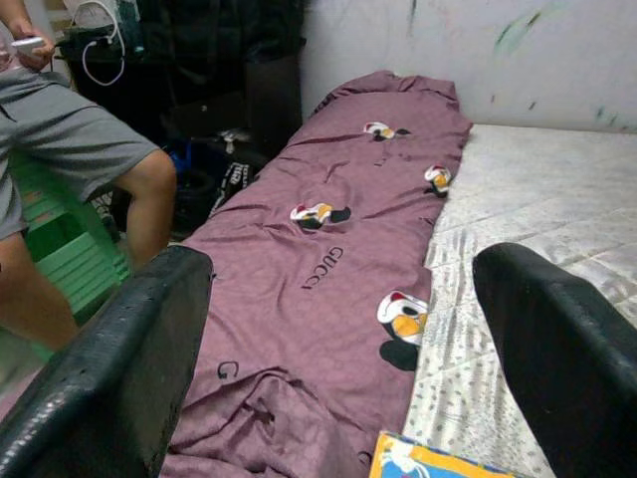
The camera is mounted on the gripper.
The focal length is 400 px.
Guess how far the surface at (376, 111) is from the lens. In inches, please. It's about 48.3 inches away.
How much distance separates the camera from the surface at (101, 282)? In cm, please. 111.2 centimeters or so.
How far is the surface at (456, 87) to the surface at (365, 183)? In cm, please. Around 62.1 centimeters.
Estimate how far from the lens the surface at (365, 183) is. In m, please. Its depth is about 0.916 meters.
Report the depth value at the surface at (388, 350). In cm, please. It's about 52.3 centimeters away.
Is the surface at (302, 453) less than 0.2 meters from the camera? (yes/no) No.
